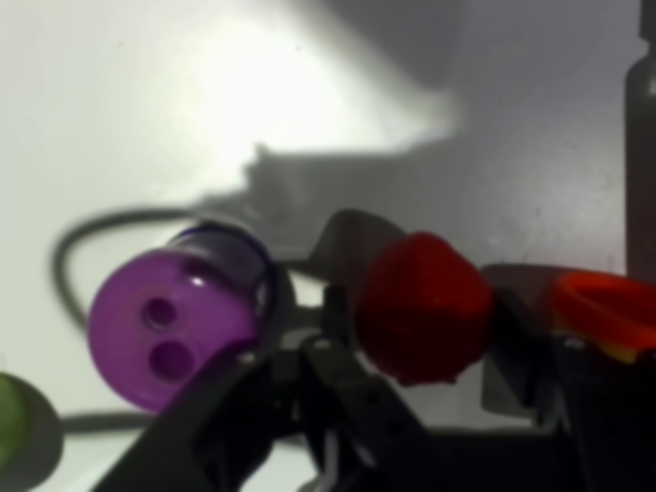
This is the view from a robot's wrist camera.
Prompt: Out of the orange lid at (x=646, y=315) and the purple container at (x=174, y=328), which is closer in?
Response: The purple container.

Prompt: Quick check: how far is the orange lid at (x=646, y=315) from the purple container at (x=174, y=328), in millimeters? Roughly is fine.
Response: 140 millimeters.

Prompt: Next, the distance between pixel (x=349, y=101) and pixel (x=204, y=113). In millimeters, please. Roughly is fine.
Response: 50 millimeters.

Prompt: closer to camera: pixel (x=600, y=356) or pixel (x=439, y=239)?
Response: Pixel (x=600, y=356).

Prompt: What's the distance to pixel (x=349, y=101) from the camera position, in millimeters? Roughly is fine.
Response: 173 millimeters.

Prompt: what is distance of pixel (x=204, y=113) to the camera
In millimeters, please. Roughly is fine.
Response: 173 millimeters.

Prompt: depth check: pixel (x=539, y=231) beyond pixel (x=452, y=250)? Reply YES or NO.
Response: YES.

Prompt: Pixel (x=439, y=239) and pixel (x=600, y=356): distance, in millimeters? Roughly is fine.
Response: 57 millimeters.

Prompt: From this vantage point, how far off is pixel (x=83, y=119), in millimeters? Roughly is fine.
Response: 174 millimeters.

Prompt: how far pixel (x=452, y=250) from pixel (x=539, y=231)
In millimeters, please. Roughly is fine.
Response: 45 millimeters.

